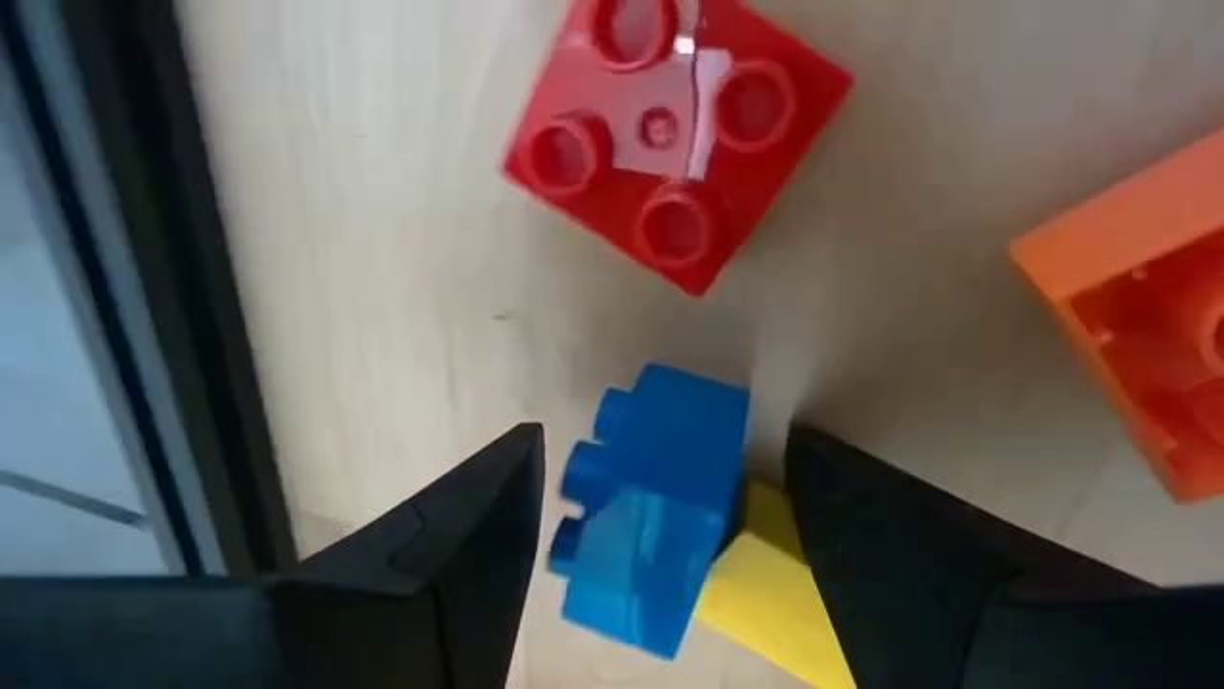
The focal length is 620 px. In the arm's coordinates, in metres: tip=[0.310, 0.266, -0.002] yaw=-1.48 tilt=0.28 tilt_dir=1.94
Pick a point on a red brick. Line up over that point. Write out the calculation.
Red brick: at (676, 117)
Where the gripper would land: (674, 458)
Error right in the image ~ 0.001 m
Error up in the image ~ 0.057 m
Image right, in the arm's axes = (cos(yaw), sin(yaw)) = (cos(-1.48), sin(-1.48)) = (0.091, -0.996)
Image up, in the arm's axes = (-sin(yaw), cos(yaw)) = (0.996, 0.091)
Move = error right * image right + error up * image up = 0.001 * (0.091, -0.996) + 0.057 * (0.996, 0.091) = (0.057, 0.004) m
Goal = tip + move = (0.310, 0.266) + (0.057, 0.004) = (0.367, 0.270) m
Length of the move = sqrt(0.057**2 + 0.004**2) = 0.057 m
Lined up to begin with (within 0.02 m)? 0.057 >= 0.02, so no
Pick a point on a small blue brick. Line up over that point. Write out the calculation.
Small blue brick: at (651, 502)
Where the gripper would land: (674, 458)
Error right in the image ~ 0.001 m
Error up in the image ~ 0.007 m, after correcting for the viewing angle (in raw pixels, the point is below the landing spot)
Image right, in the arm's axes = (cos(yaw), sin(yaw)) = (cos(-1.48), sin(-1.48)) = (0.091, -0.996)
Image up, in the arm's axes = (-sin(yaw), cos(yaw)) = (0.996, 0.091)
Move = error right * image right + error up * image up = 0.001 * (0.091, -0.996) + 0.007 * (0.996, 0.091) = (0.007, 0.000) m
Goal = tip + move = (0.310, 0.266) + (0.007, 0.000) = (0.317, 0.266) m
Length of the move = sqrt(0.007**2 + 0.000**2) = 0.007 m
Lined up to begin with (within 0.02 m)? 0.007 < 0.02, so yes
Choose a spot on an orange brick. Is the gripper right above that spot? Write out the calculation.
Orange brick: at (1136, 297)
Where the gripper would land: (674, 458)
Error right in the image ~ 0.051 m
Error up in the image ~ 0.041 m
Image right, in the arm's axes = (cos(yaw), sin(yaw)) = (cos(-1.48), sin(-1.48)) = (0.091, -0.996)
Image up, in the arm's axes = (-sin(yaw), cos(yaw)) = (0.996, 0.091)
Move = error right * image right + error up * image up = 0.051 * (0.091, -0.996) + 0.041 * (0.996, 0.091) = (0.045, -0.047) m
Goal = tip + move = (0.310, 0.266) + (0.045, -0.047) = (0.355, 0.219) m
Length of the move = sqrt(0.045**2 + (-0.047)**2) = 0.065 m
Lined up (within 0.02 m)? 0.065 >= 0.02, so no
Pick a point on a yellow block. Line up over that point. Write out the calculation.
Yellow block: at (765, 586)
Where the gripper would land: (674, 458)
Error right in the image ~ 0.018 m
Error up in the image ~ -0.016 m
Image right, in the arm's axes = (cos(yaw), sin(yaw)) = (cos(-1.48), sin(-1.48)) = (0.091, -0.996)
Image up, in the arm's axes = (-sin(yaw), cos(yaw)) = (0.996, 0.091)
Move = error right * image right + error up * image up = 0.018 * (0.091, -0.996) + (-0.016) * (0.996, 0.091) = (-0.014, -0.019) m
Goal = tip + move = (0.310, 0.266) + (-0.014, -0.019) = (0.296, 0.247) m
Length of the move = sqrt((-0.014)**2 + (-0.019)**2) = 0.024 m
Lined up to begin with (within 0.02 m)? 0.024 >= 0.02, so no
